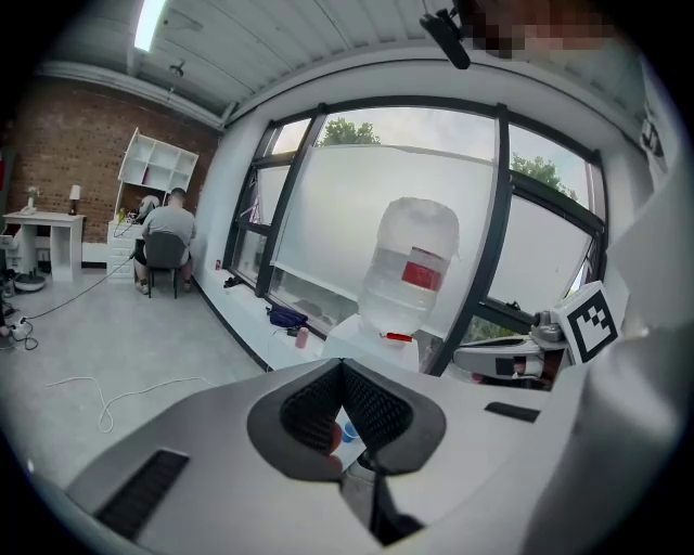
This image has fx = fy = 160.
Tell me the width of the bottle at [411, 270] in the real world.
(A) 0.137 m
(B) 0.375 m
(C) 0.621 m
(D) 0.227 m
(D) 0.227 m
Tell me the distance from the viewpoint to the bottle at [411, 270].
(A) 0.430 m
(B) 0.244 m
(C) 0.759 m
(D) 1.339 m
(A) 0.430 m
